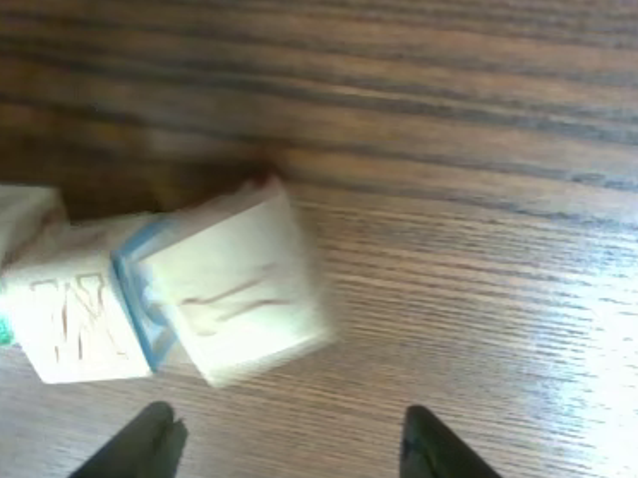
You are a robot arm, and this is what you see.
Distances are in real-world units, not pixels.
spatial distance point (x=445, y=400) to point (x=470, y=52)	9 cm.
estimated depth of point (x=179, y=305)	11 cm.
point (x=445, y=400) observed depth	15 cm.
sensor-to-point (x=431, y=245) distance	13 cm.
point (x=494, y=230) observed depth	13 cm.
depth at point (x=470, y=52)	11 cm.
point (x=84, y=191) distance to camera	14 cm.
